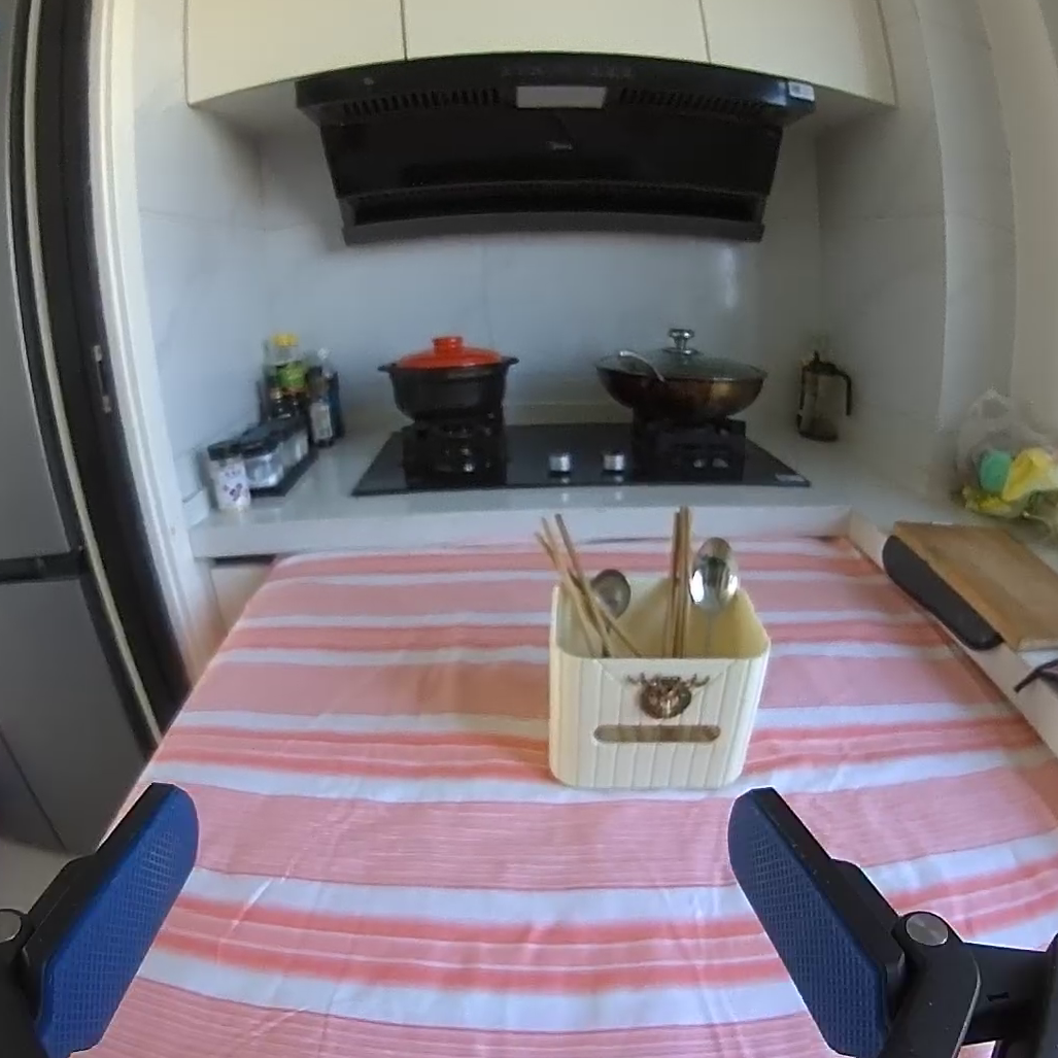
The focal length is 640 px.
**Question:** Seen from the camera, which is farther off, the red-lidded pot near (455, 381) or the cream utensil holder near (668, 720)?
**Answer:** The red-lidded pot, by depth.

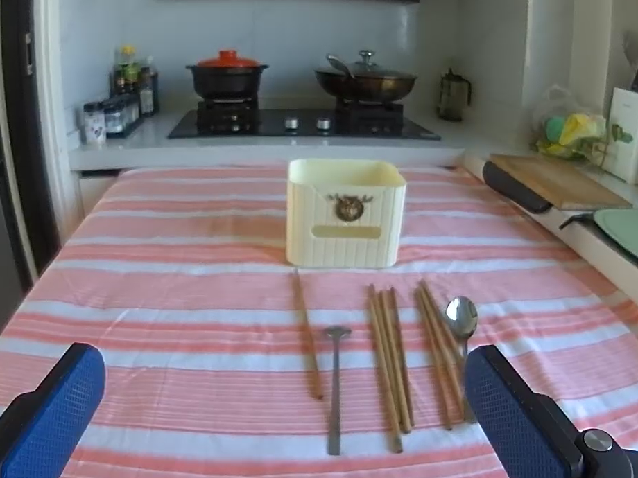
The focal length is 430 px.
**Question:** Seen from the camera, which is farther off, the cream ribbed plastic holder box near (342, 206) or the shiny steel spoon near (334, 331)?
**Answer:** The cream ribbed plastic holder box, by depth.

